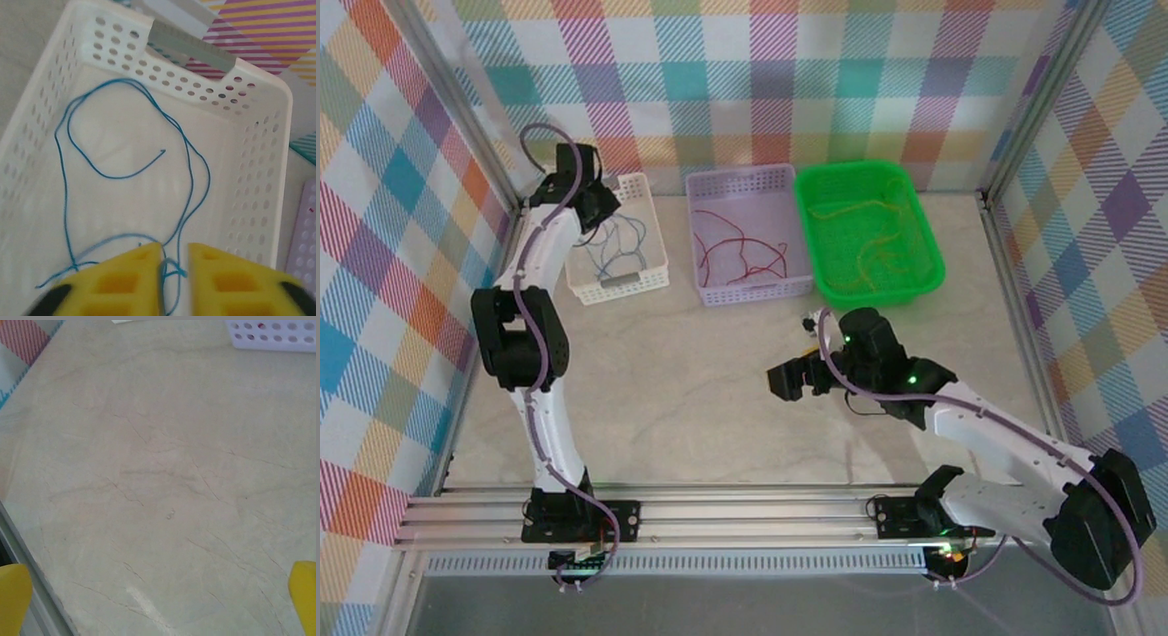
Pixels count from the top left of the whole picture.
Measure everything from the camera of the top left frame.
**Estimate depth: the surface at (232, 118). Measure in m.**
about 0.298 m

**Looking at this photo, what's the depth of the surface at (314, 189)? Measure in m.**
about 0.292 m

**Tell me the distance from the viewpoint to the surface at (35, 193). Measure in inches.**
about 9.3 in

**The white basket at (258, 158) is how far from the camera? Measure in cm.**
about 24.7 cm

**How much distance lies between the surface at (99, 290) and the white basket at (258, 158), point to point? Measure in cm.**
about 21.5 cm

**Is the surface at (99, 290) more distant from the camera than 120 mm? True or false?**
false

